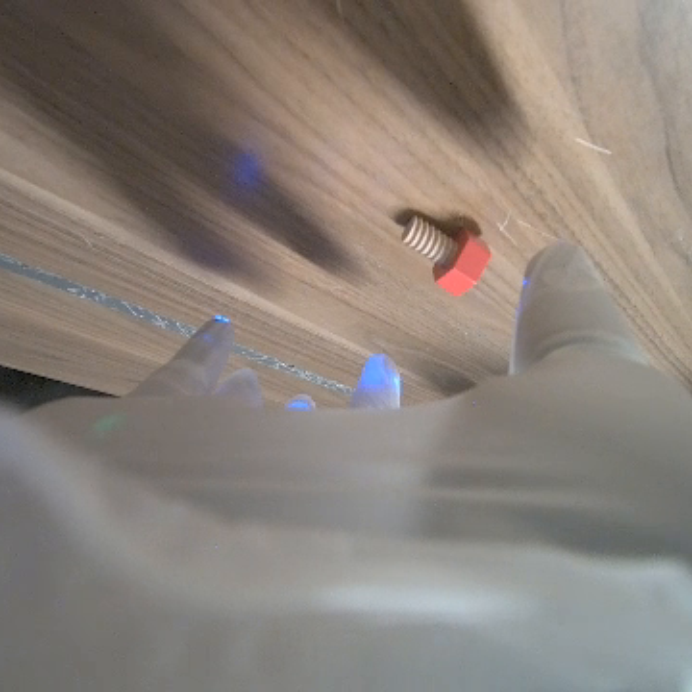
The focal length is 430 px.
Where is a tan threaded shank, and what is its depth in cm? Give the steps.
Location: (423, 237)
Edge pixels: (405, 224), (451, 257)
Span in the image = √((451 - 405)² + (257 - 224)²) = 57 px
True span ≈ 2.3 cm
Depth = focal length × true span / span in the image = 430 × 2.3 / 57 = 17.4 cm
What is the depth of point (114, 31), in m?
0.118
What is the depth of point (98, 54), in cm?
12.4
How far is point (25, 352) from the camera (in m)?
0.398
